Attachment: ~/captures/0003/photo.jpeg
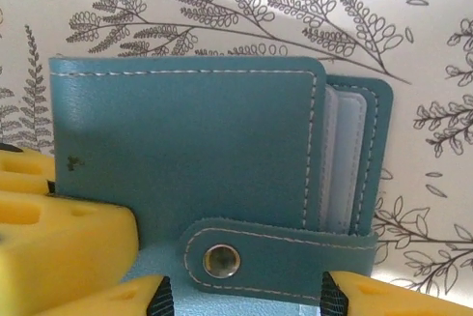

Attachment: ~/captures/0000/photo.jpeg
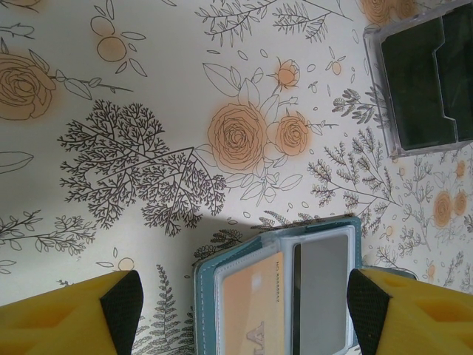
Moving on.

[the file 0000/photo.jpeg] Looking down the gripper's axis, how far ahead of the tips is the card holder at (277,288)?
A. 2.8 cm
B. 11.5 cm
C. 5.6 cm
C

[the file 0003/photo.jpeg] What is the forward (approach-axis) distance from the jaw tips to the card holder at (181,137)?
1.7 cm

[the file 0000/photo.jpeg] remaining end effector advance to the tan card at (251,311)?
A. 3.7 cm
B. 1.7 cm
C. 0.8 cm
A

